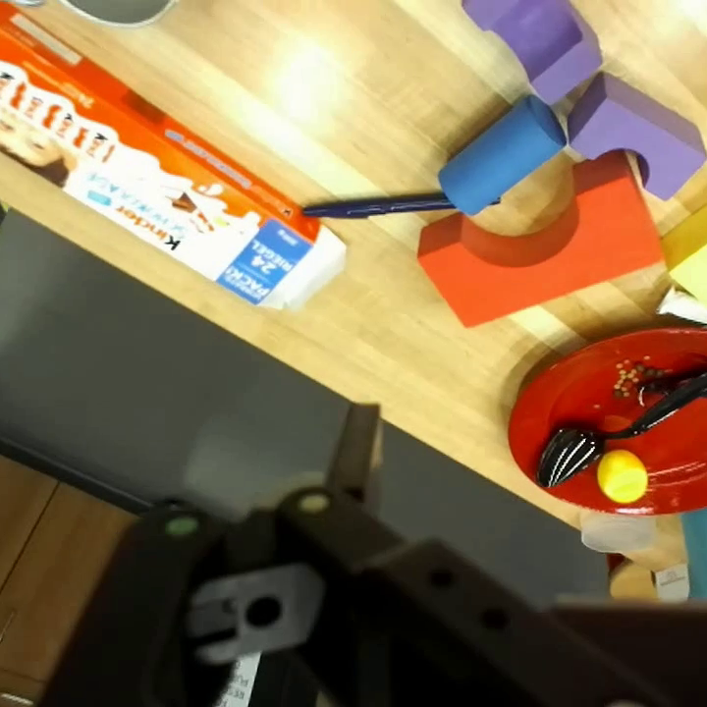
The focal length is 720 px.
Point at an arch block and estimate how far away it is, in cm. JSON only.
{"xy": [498, 273], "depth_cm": 49.4}
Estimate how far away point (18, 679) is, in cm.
205.0
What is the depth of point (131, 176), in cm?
46.3
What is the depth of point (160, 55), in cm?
43.4
